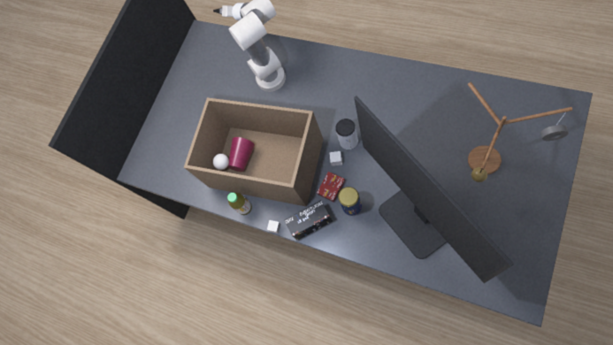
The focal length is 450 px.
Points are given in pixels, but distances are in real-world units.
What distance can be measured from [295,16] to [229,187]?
1454 mm

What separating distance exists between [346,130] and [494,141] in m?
0.45

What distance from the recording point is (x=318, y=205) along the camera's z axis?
1484 mm

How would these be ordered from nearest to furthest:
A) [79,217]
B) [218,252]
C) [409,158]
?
1. [409,158]
2. [218,252]
3. [79,217]

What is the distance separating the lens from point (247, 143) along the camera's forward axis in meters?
1.61

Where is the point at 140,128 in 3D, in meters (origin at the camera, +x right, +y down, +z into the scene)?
(-0.679, -0.179, 1.806)

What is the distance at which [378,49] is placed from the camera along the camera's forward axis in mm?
2456

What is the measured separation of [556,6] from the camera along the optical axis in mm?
2341

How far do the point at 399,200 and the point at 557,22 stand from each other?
1495mm

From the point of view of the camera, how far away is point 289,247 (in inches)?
85.77

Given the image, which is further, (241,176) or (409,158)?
(241,176)

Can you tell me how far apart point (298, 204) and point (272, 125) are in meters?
0.30

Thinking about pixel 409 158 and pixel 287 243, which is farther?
pixel 287 243

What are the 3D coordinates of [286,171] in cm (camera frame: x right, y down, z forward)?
(-7.4, -0.5, 162.5)

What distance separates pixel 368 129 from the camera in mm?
1248

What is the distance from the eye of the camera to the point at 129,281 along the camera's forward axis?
2273 millimetres

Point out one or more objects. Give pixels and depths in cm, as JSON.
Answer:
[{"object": "bottle", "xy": [240, 203], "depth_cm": 150.9}, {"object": "can", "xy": [347, 134], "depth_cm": 149.8}, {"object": "box", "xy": [308, 220], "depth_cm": 147.3}]

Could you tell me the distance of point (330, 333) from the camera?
2.01 meters
